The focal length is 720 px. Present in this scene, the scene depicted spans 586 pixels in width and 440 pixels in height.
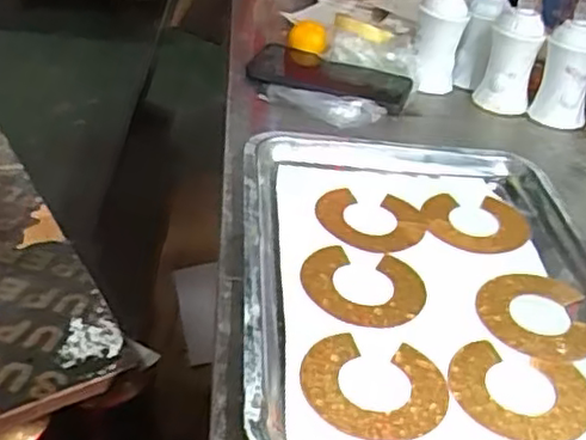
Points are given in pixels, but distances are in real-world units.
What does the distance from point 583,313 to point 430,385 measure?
5.27 inches

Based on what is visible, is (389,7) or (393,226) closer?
(393,226)

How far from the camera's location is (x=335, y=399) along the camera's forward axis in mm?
394

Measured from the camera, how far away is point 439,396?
0.403 meters

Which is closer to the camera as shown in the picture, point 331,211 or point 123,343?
point 331,211

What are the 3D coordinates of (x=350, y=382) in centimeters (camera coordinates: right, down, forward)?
(3.3, 9.2, 40.6)

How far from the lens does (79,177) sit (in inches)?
85.22

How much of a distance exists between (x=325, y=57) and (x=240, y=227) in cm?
35.2

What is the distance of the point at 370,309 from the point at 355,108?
299 millimetres

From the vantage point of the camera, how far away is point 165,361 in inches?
48.56

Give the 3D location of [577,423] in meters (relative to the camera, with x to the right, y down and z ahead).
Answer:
(0.160, 0.114, 0.394)

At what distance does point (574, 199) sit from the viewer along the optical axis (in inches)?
26.89

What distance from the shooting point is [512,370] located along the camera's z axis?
42.6 centimetres

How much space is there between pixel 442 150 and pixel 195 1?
3.522 feet

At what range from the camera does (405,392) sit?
0.404 m

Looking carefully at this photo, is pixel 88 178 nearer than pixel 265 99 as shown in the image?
No

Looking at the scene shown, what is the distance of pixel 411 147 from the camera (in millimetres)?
622

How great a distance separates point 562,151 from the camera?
0.717 metres

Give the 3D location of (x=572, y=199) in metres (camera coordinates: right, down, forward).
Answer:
(0.270, -0.020, 0.684)

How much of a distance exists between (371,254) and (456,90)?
1.177 ft

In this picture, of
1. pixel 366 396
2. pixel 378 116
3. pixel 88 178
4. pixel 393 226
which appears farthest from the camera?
pixel 88 178

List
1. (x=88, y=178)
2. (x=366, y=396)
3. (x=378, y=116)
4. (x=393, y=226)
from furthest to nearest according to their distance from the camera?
(x=88, y=178)
(x=378, y=116)
(x=393, y=226)
(x=366, y=396)

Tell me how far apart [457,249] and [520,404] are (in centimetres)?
15.4
